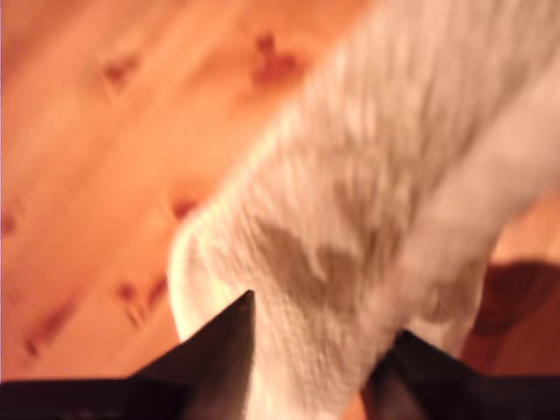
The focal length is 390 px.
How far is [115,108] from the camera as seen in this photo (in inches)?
12.48

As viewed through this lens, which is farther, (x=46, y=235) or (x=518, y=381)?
(x=46, y=235)

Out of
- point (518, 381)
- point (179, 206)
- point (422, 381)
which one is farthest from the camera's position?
point (179, 206)

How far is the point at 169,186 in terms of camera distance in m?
0.286

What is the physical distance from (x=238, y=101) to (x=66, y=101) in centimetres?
14.5

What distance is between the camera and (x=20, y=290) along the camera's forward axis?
272 mm

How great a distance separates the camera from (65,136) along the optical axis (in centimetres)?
31.4

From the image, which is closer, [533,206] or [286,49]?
[533,206]

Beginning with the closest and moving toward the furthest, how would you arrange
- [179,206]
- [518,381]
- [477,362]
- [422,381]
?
[518,381] → [422,381] → [477,362] → [179,206]

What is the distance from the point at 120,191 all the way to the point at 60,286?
76 mm

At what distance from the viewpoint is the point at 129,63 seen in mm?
332

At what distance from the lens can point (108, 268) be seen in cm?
27.0

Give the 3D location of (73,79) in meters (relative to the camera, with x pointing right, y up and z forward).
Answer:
(-0.182, 0.117, 0.334)

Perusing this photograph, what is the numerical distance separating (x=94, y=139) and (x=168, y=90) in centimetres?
6.9

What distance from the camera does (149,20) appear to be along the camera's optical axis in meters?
0.347

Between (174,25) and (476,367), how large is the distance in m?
0.341

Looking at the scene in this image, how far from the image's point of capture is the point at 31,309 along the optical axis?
0.266 metres

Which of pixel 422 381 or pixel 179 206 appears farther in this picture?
pixel 179 206

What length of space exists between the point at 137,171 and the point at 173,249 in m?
0.071

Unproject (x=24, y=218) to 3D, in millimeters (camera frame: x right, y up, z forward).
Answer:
(-195, 0, 292)

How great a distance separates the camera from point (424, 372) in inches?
3.16

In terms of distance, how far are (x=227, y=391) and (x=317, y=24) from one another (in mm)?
301

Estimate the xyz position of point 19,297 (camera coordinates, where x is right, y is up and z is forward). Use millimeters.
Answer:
(-184, -55, 270)
